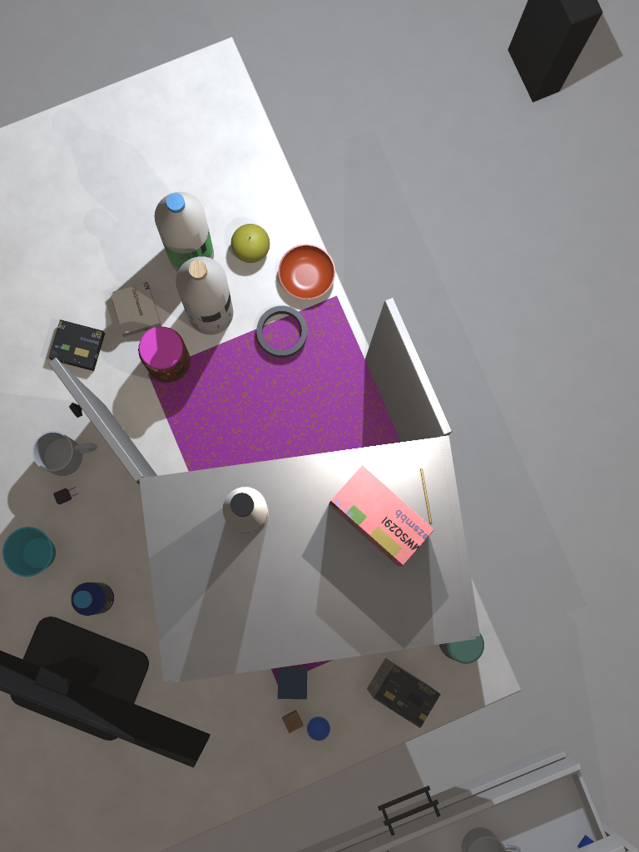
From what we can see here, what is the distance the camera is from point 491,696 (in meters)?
2.134

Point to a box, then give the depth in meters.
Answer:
(381,517), 1.621 meters

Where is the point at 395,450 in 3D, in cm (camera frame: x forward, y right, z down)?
(171.7, 11.3, 3.7)

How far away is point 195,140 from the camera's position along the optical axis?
2263 mm

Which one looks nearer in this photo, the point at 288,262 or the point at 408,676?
the point at 408,676

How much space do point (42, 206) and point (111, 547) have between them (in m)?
0.674

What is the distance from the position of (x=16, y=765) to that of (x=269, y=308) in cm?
96.7

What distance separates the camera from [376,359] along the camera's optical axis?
2.066m

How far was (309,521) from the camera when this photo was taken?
5.577 feet

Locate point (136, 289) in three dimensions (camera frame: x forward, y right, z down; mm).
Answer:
(2193, -348, -261)

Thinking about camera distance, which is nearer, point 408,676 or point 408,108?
point 408,676

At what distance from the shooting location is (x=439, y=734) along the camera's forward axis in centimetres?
302.0

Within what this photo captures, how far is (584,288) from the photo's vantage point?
10.471ft

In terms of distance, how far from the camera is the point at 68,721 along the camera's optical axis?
2.099 m

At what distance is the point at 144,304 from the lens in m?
2.190

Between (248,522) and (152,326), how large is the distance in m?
0.767

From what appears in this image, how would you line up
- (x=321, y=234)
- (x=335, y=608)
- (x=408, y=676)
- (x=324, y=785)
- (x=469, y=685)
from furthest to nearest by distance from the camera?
(x=321, y=234) > (x=324, y=785) > (x=469, y=685) > (x=408, y=676) > (x=335, y=608)

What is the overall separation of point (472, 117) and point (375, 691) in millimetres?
1863
